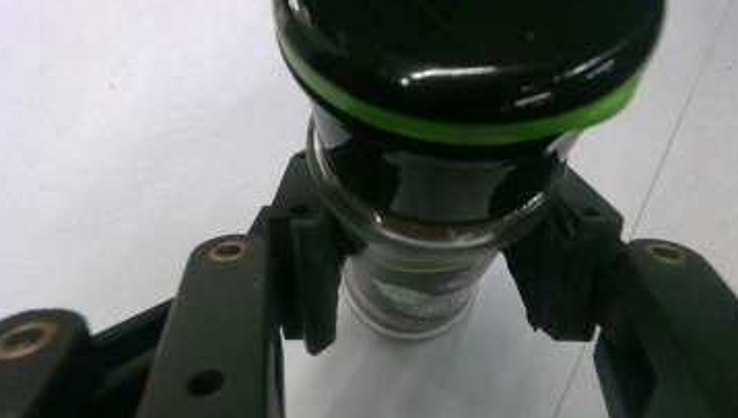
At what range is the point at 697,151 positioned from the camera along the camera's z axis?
0.161m

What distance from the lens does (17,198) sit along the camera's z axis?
0.527 feet

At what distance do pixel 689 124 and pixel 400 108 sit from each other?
177mm

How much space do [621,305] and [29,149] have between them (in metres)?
0.195

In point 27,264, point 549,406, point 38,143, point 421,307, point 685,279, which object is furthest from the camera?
point 38,143

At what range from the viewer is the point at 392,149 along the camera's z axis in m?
0.046

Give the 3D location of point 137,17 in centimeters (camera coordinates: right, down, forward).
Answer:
(-9.8, -8.1, 19.8)

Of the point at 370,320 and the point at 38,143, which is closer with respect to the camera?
the point at 370,320

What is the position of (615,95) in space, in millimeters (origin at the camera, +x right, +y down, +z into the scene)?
(23, -11, 41)

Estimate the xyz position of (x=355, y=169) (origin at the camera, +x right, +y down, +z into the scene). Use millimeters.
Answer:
(-2, -5, 57)

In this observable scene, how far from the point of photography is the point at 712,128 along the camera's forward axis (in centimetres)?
16.5

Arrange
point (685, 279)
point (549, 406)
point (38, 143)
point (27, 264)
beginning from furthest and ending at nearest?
point (38, 143) → point (27, 264) → point (549, 406) → point (685, 279)

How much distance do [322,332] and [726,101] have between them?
0.620 ft

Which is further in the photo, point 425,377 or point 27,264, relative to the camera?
point 27,264

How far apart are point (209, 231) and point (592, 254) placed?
0.401ft

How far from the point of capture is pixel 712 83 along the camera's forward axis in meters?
0.175

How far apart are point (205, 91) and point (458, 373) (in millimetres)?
140

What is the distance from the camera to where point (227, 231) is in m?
0.153

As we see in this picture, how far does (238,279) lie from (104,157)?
0.133 metres

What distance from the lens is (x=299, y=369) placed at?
5.20 inches

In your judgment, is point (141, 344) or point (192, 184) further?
point (192, 184)

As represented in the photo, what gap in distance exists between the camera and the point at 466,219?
0.060 metres

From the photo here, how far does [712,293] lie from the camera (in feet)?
0.179
